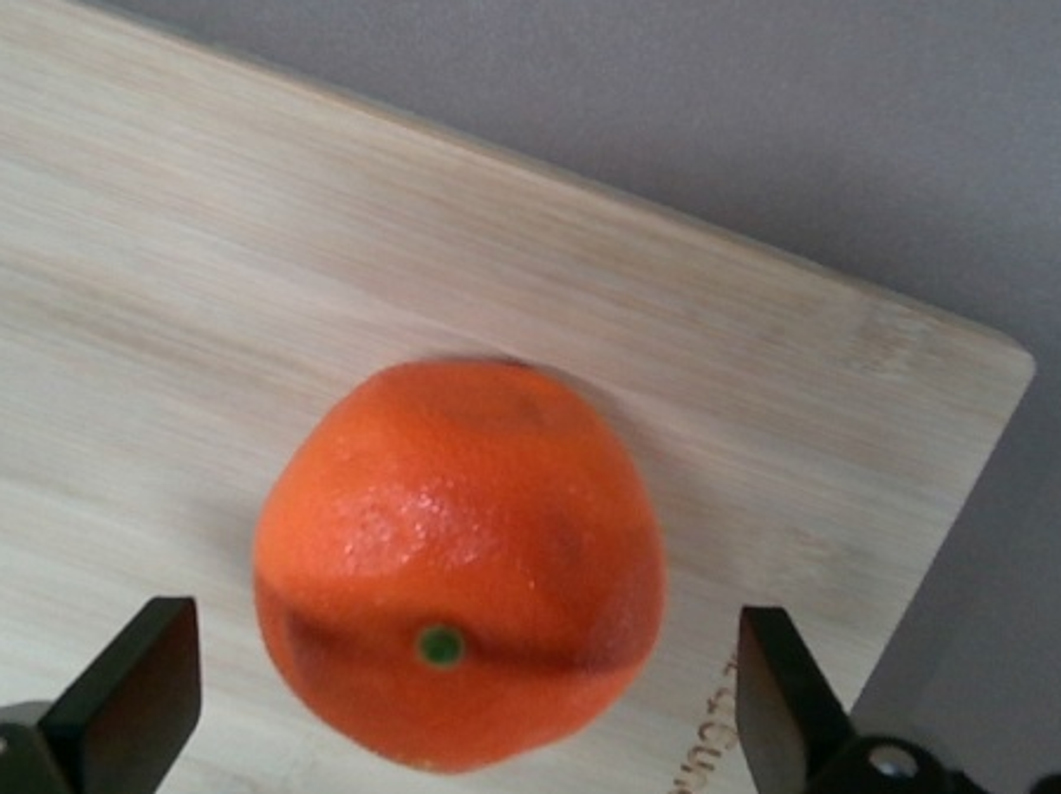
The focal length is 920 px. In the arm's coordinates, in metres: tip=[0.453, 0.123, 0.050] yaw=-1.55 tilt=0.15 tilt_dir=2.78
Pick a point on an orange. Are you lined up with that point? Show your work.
Orange: pixel (459, 565)
Going straight down, the gripper lands at: (469, 656)
Gap right in the image ≈ 0.001 m
Gap up in the image ≈ 0.025 m
Image right, in the arm's axes = (cos(yaw), sin(yaw)) = (cos(-1.55), sin(-1.55)) = (0.021, -1.000)
Image up, in the arm's axes = (-sin(yaw), cos(yaw)) = (1.000, 0.021)
Move = gap right × image right + gap up × image up = 0.001 × (0.021, -1.000) + 0.025 × (1.000, 0.021) = (0.025, 0.000) m
New position = tip + move = (0.453, 0.123) + (0.025, 0.000) = (0.478, 0.123) m
Length of the move = √(0.025² + 0.000²) = 0.025 m
Lined up (within 0.02 m)? 0.025 ≥ 0.02, so no
